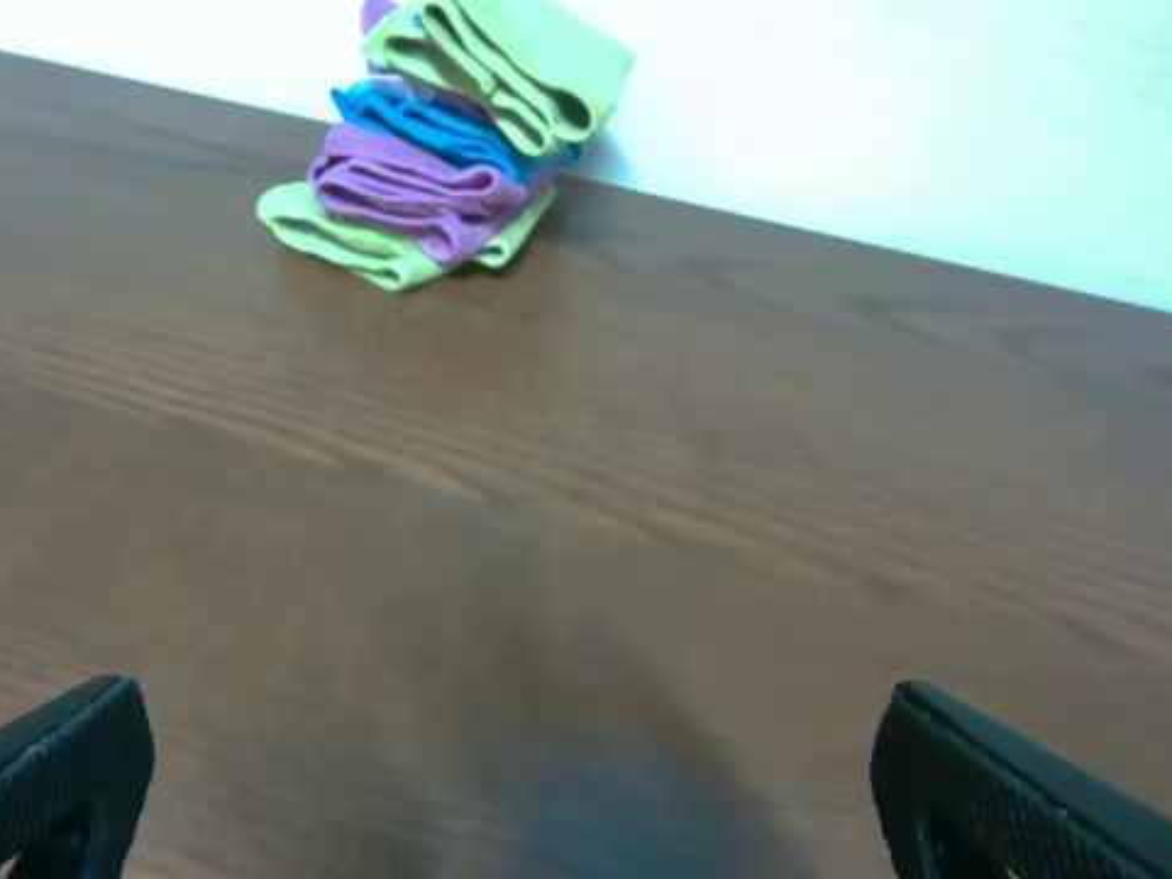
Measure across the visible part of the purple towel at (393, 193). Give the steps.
True size ≈ 11.3 cm
Edge pixels: (312, 174), (511, 221)
Apparent size = √((511 − 312)² + (221 − 174)²) = 204 px
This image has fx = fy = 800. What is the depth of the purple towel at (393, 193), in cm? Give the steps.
Depth = focal length × true size ÷ apparent size = 800 × 11.3 ÷ 204 = 44.3 cm
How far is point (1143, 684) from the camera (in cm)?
30.8
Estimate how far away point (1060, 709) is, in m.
0.294
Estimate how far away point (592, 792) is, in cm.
24.4
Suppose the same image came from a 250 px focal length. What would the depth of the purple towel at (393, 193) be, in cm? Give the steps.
Depth = focal length × true size ÷ apparent size = 250 × 11.3 ÷ 204 = 13.8 cm
